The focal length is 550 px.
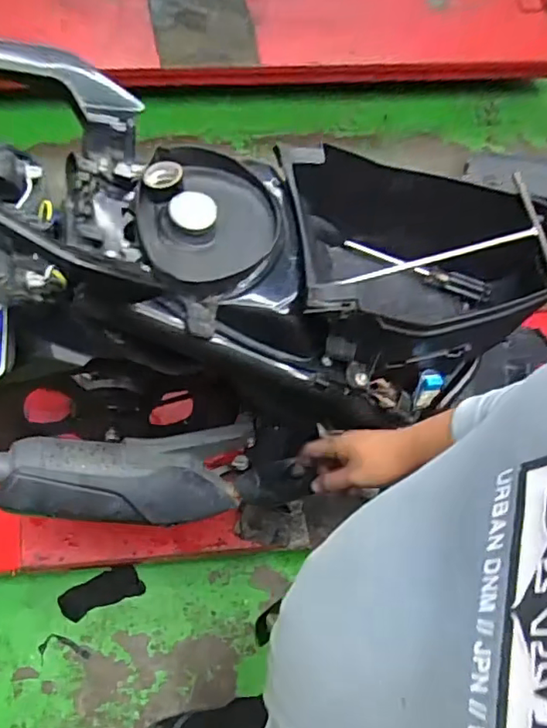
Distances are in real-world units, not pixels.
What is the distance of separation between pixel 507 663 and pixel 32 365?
678 mm

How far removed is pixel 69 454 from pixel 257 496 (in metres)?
0.36

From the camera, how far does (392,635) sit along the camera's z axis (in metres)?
0.24

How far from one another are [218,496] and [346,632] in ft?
2.27

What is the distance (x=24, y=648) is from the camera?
110.3 centimetres

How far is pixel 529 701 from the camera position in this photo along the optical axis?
0.17m

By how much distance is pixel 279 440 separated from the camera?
941 mm

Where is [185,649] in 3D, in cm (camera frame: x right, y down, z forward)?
(-21.4, 69.8, 117.6)

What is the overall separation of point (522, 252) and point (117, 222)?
62.6cm

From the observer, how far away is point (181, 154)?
2.441 ft

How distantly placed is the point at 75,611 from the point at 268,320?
3.014 ft

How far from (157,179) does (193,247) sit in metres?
0.10

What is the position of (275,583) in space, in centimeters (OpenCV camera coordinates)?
(0.1, 57.2, 131.2)

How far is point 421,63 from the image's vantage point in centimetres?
226.9

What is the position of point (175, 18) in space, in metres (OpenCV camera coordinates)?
(-0.380, -1.093, 2.204)

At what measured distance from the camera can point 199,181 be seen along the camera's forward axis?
74.0 centimetres

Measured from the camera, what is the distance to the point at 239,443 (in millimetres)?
930

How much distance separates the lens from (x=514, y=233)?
0.87 m
